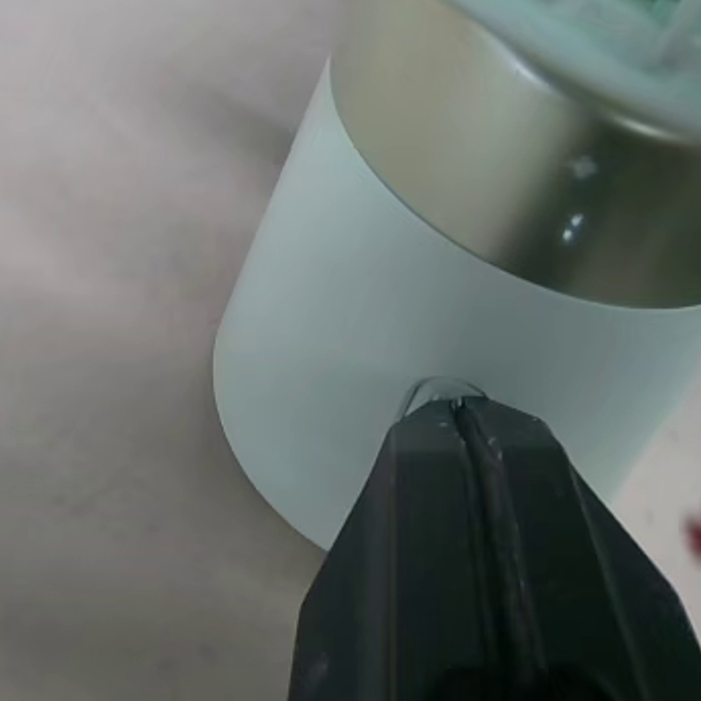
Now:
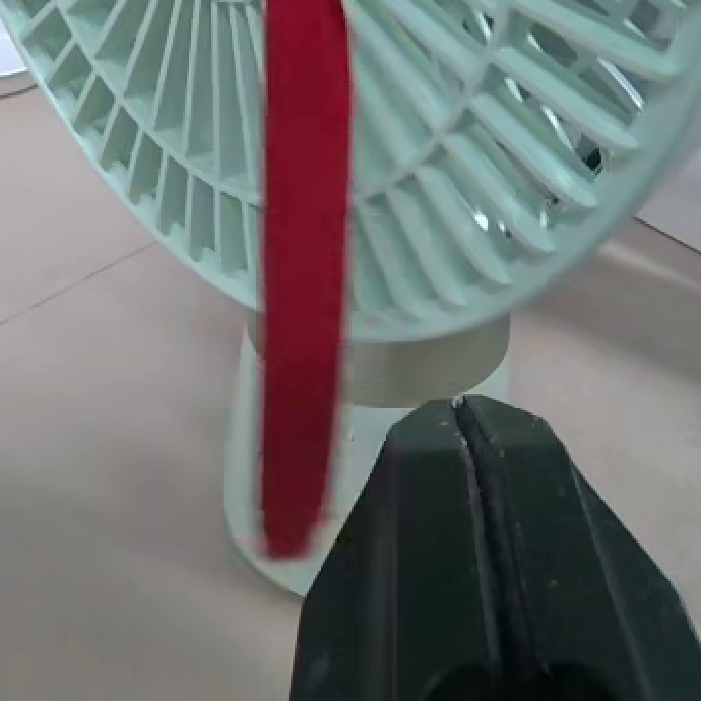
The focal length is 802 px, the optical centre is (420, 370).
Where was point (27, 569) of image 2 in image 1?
out of view
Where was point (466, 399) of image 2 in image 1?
on the gripper
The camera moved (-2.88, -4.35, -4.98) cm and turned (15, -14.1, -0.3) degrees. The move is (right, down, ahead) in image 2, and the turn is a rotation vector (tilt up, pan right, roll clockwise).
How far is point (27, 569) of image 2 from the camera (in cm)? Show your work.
In image 1: out of view, so can't triangulate
Depth ≈ 19.9 cm
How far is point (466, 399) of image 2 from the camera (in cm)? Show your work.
In image 1: it moves with the camera, so can't triangulate
Depth ≈ 8.7 cm
